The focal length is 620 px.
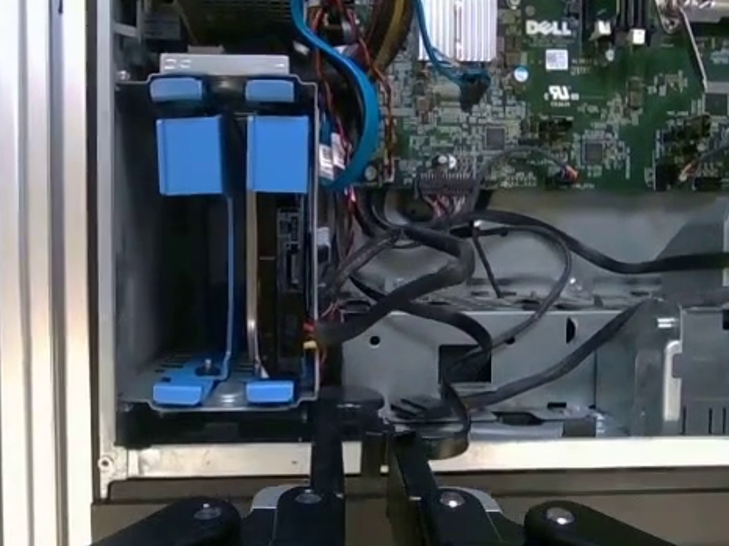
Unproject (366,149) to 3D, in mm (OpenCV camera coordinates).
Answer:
(1, -51, 256)

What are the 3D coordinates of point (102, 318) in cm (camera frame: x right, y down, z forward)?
(-8.6, 1.5, 19.8)

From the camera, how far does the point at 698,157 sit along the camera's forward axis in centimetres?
37.2

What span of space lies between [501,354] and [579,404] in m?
0.043

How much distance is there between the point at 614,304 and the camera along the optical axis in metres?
0.316

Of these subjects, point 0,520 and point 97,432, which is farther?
point 0,520

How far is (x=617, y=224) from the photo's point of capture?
1.267 ft

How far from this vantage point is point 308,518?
0.103m

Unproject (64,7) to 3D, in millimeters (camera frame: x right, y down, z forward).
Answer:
(-176, -157, 349)

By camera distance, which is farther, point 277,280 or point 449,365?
point 449,365

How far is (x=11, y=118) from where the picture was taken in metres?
0.346

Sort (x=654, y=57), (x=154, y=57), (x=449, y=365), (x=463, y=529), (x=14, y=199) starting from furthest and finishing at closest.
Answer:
(x=654, y=57), (x=14, y=199), (x=449, y=365), (x=154, y=57), (x=463, y=529)

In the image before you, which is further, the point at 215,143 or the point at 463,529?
the point at 215,143

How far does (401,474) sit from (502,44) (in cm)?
29.5

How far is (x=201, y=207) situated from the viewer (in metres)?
0.345

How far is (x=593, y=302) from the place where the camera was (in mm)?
317

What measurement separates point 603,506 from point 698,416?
0.106 meters

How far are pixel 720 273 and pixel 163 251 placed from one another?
0.844 feet

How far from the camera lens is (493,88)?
1.181 ft

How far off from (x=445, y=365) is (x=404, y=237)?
0.097m

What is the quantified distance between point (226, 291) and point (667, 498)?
23.3cm

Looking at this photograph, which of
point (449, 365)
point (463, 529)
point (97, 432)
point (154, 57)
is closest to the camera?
point (463, 529)

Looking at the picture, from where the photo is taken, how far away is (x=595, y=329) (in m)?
0.286
